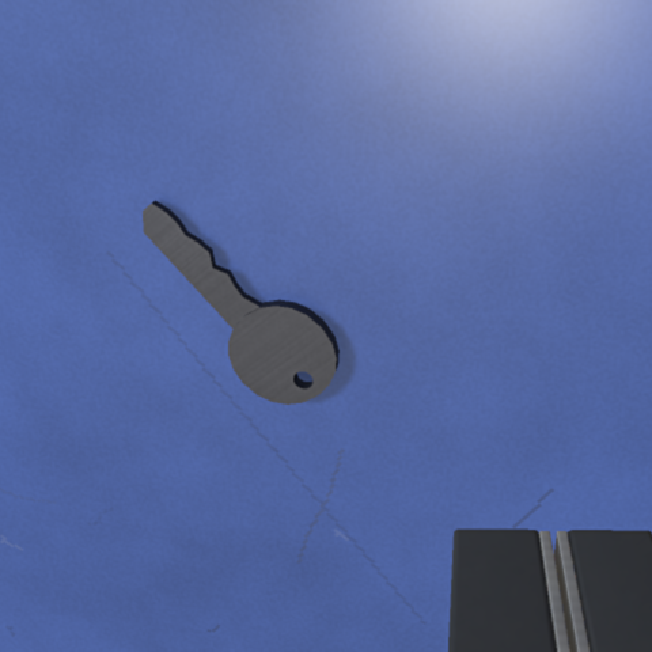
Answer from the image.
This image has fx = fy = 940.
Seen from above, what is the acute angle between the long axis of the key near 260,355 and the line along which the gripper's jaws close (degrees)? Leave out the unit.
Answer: 59
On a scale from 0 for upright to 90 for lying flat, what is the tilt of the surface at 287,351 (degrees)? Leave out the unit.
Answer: 90
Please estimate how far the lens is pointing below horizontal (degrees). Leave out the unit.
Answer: 60
